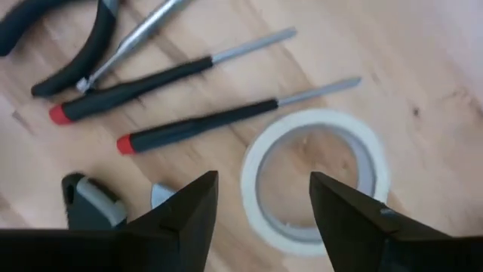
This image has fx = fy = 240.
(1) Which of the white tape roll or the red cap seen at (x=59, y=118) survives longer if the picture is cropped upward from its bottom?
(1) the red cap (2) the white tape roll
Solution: (1) the red cap
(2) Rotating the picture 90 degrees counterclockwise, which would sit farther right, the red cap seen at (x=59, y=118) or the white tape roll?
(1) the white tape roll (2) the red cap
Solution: (1) the white tape roll
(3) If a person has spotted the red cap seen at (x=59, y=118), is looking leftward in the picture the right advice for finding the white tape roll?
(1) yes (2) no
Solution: (2) no
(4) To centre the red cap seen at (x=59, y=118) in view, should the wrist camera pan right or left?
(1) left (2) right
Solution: (1) left
